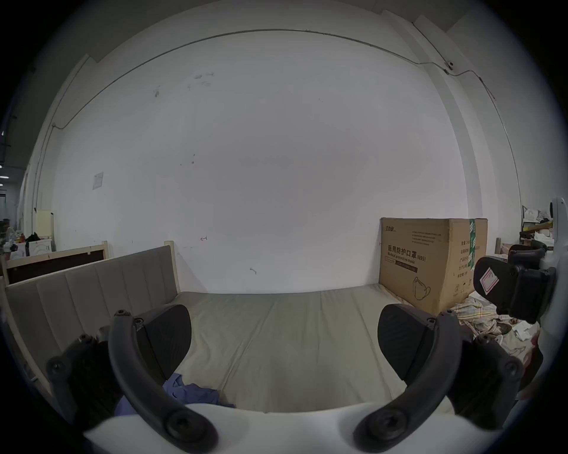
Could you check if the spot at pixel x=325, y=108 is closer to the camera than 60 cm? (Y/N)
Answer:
N
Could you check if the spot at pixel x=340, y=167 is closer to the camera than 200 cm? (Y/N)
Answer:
Y
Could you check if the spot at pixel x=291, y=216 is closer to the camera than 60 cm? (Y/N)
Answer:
N
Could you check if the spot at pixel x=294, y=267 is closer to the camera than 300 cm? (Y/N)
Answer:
Y
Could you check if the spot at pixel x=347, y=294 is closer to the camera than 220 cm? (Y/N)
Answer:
Y
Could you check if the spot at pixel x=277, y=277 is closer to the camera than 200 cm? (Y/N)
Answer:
Y
